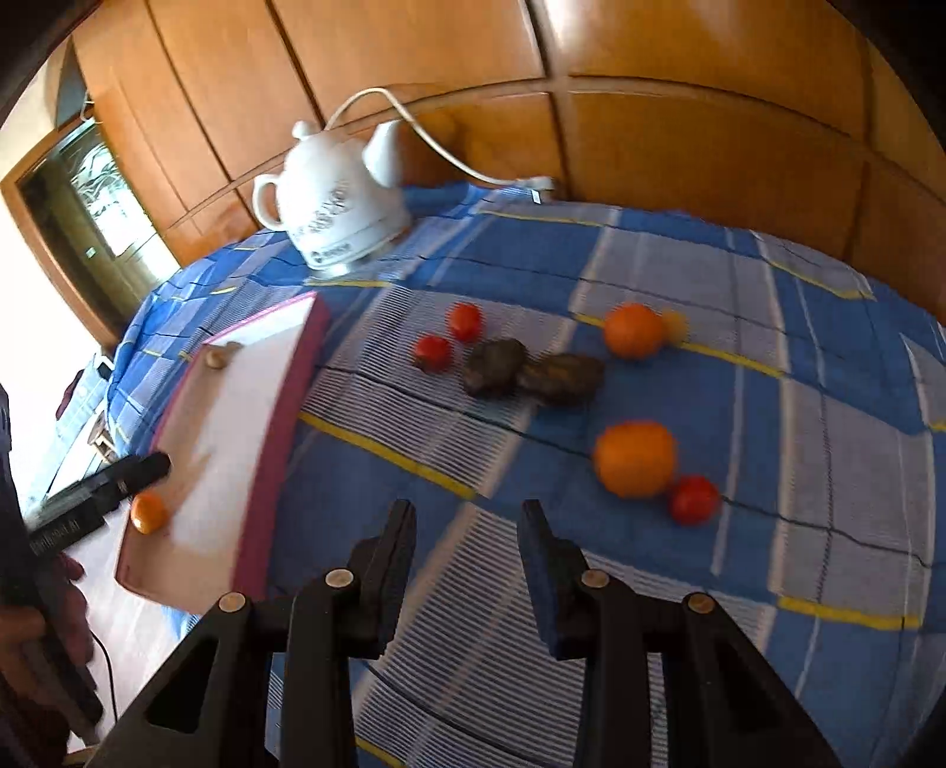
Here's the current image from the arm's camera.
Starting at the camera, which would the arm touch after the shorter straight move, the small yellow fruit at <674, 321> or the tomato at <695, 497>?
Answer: The tomato
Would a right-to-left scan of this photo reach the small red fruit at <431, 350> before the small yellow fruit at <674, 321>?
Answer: No
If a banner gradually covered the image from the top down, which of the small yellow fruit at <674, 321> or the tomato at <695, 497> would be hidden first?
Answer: The small yellow fruit
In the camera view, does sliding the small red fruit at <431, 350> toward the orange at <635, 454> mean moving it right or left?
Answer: Right
